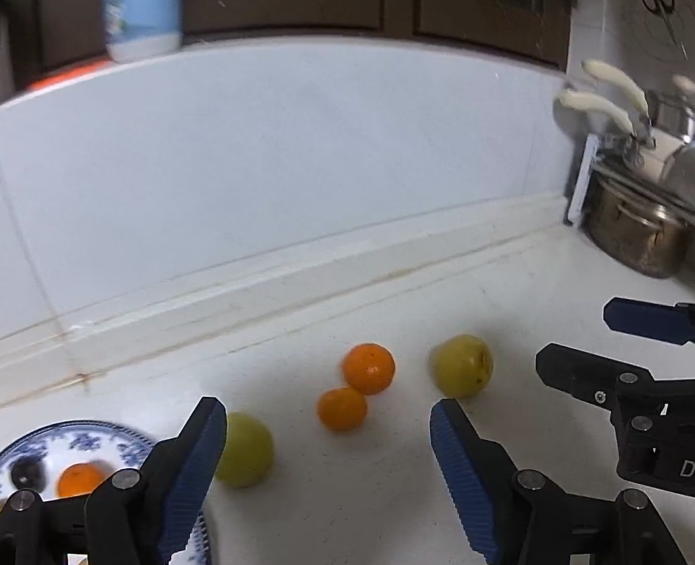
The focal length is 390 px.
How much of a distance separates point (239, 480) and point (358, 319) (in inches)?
7.81

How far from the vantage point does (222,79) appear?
24.6 centimetres

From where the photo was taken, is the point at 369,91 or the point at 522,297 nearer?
the point at 369,91

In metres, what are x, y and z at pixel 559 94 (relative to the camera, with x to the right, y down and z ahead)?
(0.304, -0.272, 0.441)

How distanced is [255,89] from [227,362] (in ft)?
0.745

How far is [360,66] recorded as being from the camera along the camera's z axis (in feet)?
0.967

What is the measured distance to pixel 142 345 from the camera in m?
0.307

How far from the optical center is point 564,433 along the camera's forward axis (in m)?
0.259

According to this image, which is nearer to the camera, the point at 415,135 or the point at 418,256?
the point at 415,135

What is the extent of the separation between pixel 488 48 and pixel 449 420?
0.508m

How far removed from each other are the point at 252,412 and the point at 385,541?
13.9 cm

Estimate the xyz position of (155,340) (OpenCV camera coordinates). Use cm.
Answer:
(-17.1, 5.1, 31.1)

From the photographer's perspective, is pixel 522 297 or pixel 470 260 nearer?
pixel 522 297

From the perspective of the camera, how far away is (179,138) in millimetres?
253

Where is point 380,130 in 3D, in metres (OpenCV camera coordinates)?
(0.032, -0.142, 0.339)

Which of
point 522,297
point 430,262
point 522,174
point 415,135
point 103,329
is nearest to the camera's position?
point 103,329

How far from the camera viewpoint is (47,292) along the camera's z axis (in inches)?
9.70

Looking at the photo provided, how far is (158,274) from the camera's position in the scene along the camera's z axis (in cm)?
29.9

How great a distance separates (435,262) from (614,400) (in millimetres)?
359

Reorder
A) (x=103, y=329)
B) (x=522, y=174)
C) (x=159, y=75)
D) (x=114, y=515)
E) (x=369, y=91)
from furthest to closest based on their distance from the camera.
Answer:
(x=522, y=174) > (x=369, y=91) > (x=103, y=329) > (x=159, y=75) > (x=114, y=515)

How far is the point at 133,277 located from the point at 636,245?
2.107 ft

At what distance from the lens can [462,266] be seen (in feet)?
1.482

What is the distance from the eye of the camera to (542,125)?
45.6 centimetres
